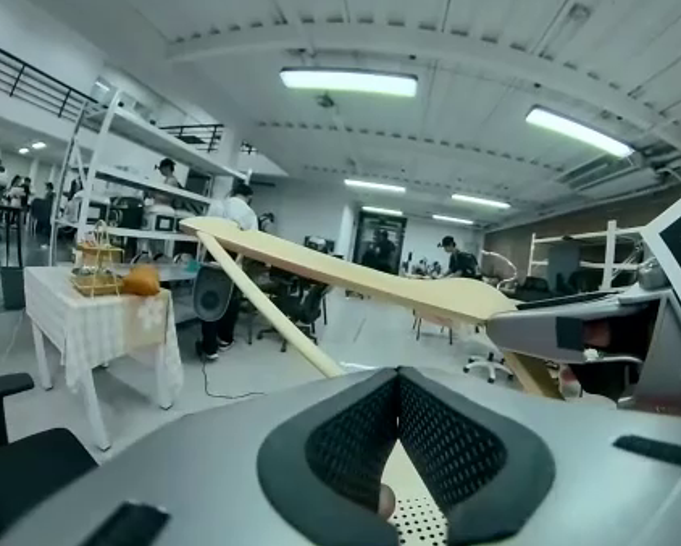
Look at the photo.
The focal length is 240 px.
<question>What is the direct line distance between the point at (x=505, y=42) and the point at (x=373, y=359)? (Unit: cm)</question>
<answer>323.2 cm</answer>
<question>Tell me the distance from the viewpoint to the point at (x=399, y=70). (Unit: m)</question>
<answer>1.820 m</answer>
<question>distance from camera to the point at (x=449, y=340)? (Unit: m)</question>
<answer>3.414 m</answer>
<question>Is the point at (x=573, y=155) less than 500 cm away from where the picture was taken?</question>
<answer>yes</answer>
